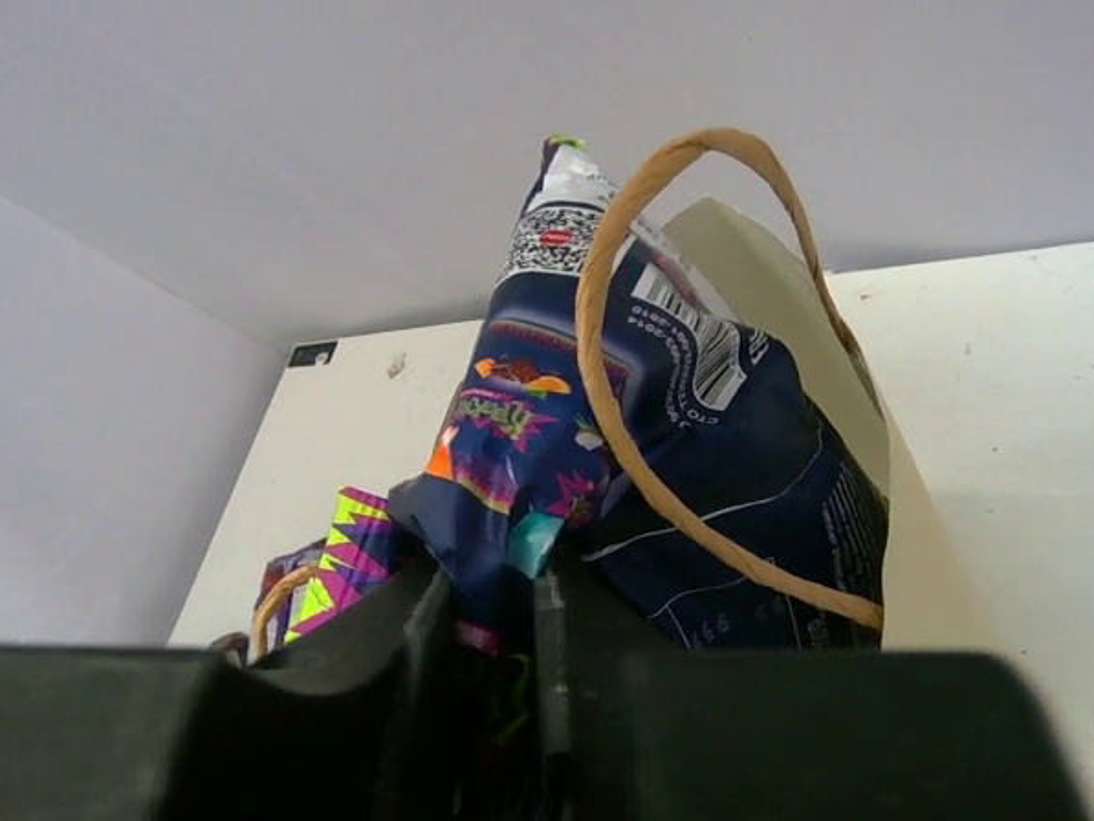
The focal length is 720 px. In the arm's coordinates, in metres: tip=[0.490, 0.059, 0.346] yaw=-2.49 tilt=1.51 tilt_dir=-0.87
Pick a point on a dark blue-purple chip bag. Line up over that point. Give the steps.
Dark blue-purple chip bag: pixel (521, 475)
Where the gripper would land: (906, 774)
Gap right in the image ≈ 0.025 m, ignoring height (the point only appears left of the landing spot because of the viewpoint)
Gap up in the image ≈ -0.010 m, ignoring height (the point only appears above the landing spot because of the viewpoint)
Image right, in the arm's axes = (cos(yaw), sin(yaw)) = (cos(-2.49), sin(-2.49)) = (-0.795, -0.606)
Image up, in the arm's axes = (-sin(yaw), cos(yaw)) = (0.606, -0.795)
Move = gap right × image right + gap up × image up = 0.025 × (-0.795, -0.606) + (-0.010) × (0.606, -0.795) = (-0.026, -0.007) m
Target = tip + move = (0.490, 0.059) + (-0.026, -0.007) = (0.464, 0.052) m
Distance to move = √((-0.026)² + (-0.007)²) = 0.027 m
Lined up already (within 0.02 m)? 0.027 ≥ 0.02, so no
